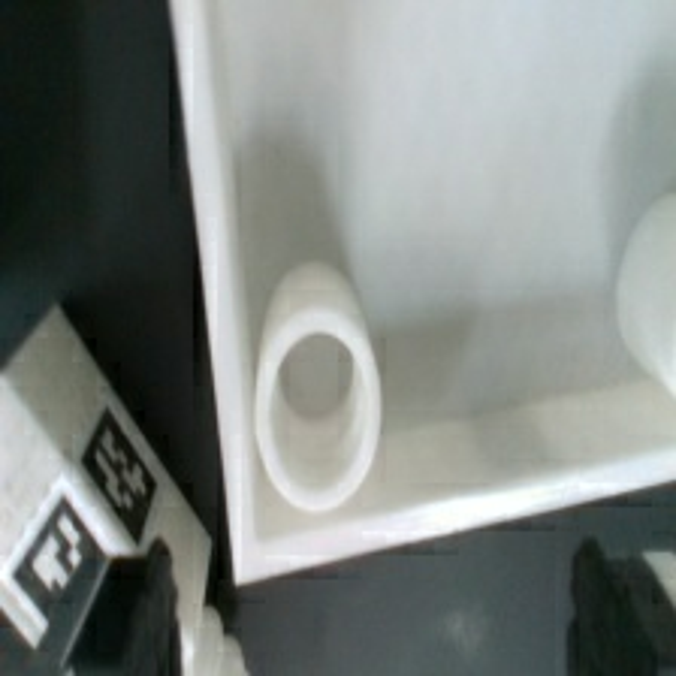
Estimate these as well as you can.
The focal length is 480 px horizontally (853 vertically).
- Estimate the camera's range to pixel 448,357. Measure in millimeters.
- 158 mm
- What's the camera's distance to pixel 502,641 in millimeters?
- 184 mm
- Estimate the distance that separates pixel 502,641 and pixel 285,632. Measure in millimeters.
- 83 mm
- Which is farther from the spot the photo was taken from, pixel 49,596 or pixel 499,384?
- Pixel 499,384
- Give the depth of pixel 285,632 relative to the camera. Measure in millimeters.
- 172 mm
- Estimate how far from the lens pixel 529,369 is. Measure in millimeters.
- 162 mm
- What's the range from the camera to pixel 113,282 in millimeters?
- 142 mm
